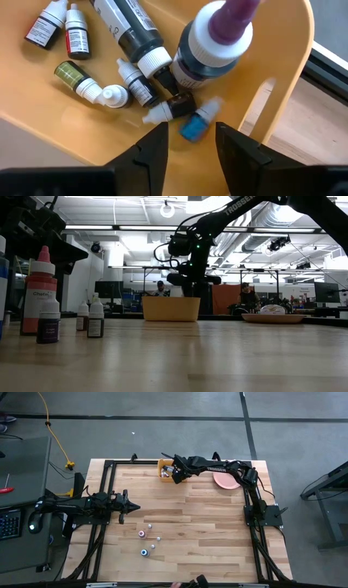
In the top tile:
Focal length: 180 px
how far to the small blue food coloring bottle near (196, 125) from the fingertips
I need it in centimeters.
4.4 cm
